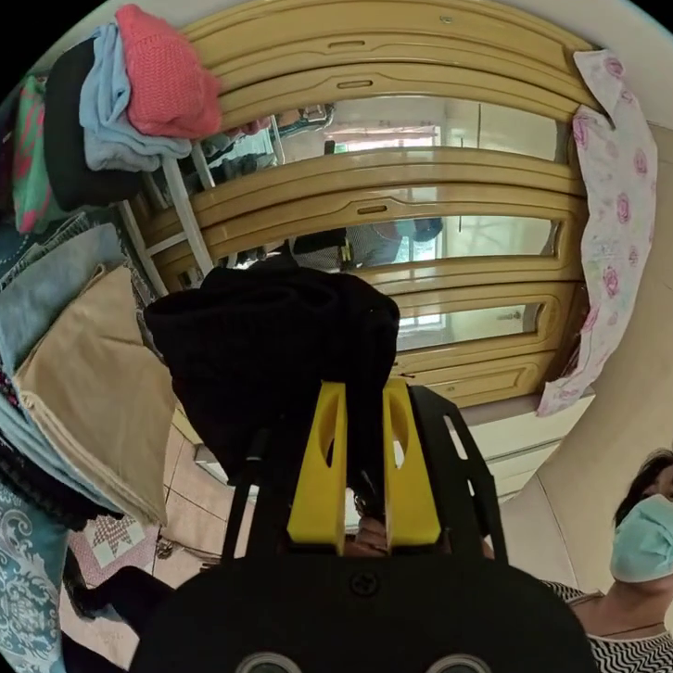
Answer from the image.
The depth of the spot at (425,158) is 68.2 cm.
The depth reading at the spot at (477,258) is 87.5 cm.
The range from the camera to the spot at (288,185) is 73.4 cm.
